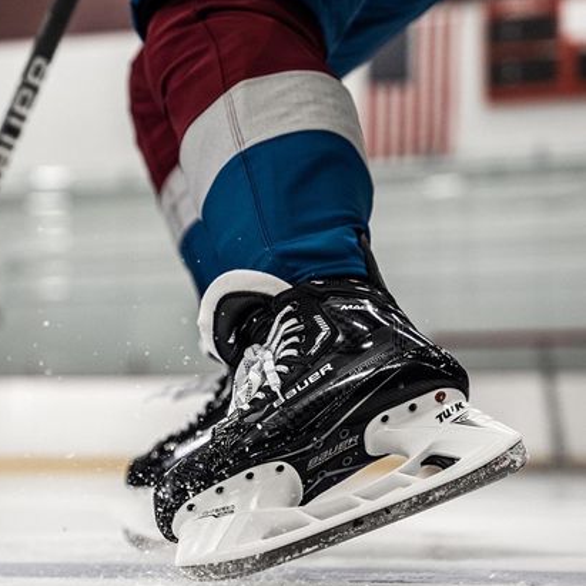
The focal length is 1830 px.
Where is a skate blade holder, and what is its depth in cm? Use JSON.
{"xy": [355, 498], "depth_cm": 137.1}
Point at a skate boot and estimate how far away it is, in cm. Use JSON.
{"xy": [322, 425], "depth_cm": 140.3}
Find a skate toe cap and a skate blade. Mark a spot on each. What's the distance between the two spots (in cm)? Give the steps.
Skate toe cap: pixel (178, 491), depth ≈ 140.9 cm
Skate blade: pixel (364, 521), depth ≈ 136.3 cm
Gap across the image ≈ 14.1 cm
Depth gap = 140.9 − 136.3 = 4.6 cm
Distance = √(gap across the image² + depth gap²) = √(14.1² + 4.6²) = 14.8 cm
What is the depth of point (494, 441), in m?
1.372
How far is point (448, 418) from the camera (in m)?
1.398
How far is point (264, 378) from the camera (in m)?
1.425
